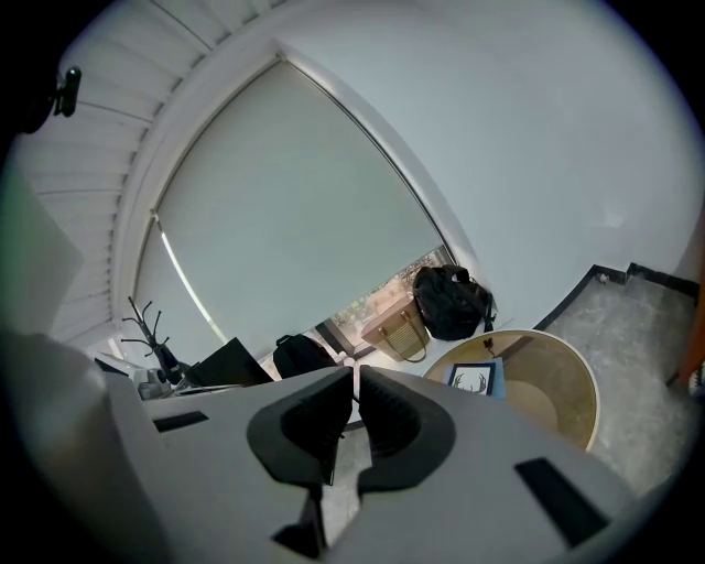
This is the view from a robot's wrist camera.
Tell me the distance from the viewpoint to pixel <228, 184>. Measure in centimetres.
I'd estimate 88.9 cm.
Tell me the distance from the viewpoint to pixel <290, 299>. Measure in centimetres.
I'd estimate 103.9 cm.
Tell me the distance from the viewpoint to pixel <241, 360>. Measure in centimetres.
I'd estimate 85.0 cm.
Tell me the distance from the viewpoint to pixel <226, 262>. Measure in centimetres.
I'd estimate 102.6 cm.
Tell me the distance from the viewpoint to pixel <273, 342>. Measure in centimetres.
I'd estimate 113.9 cm.
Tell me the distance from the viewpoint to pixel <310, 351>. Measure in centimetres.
I'd estimate 99.7 cm.
